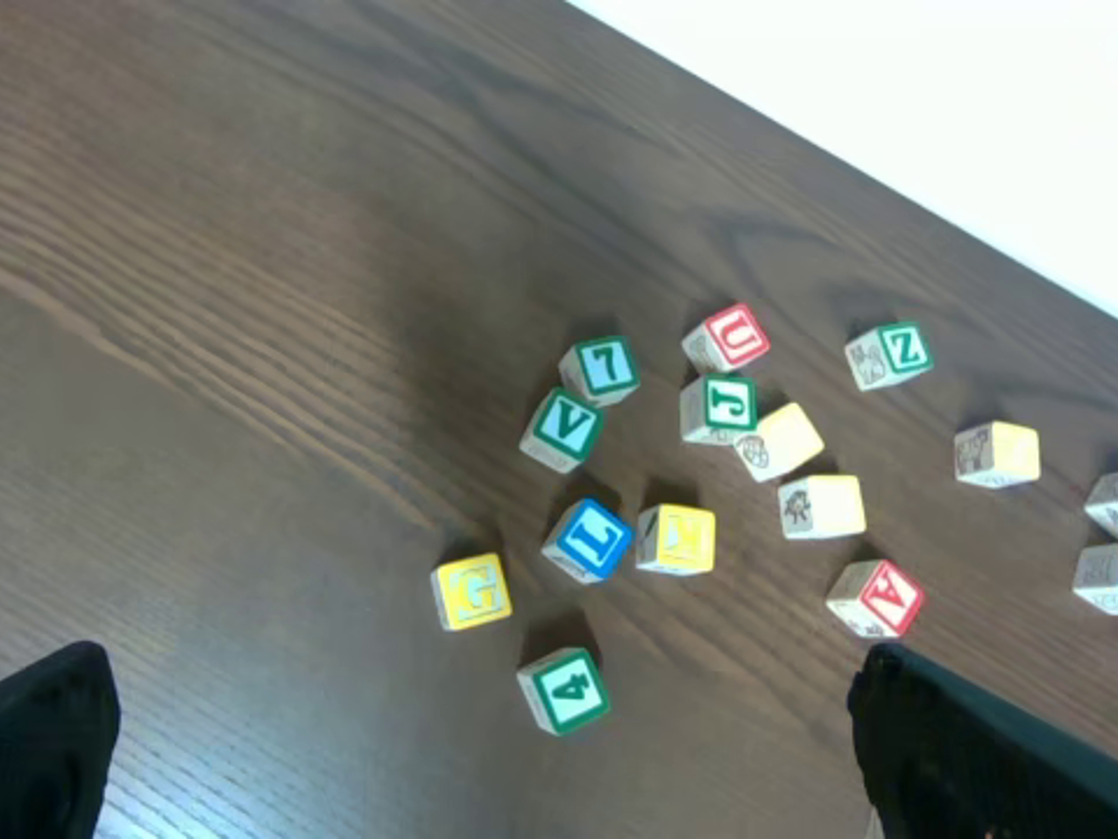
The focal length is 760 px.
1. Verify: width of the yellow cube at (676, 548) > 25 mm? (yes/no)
yes
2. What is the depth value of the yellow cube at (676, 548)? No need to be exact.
15 in
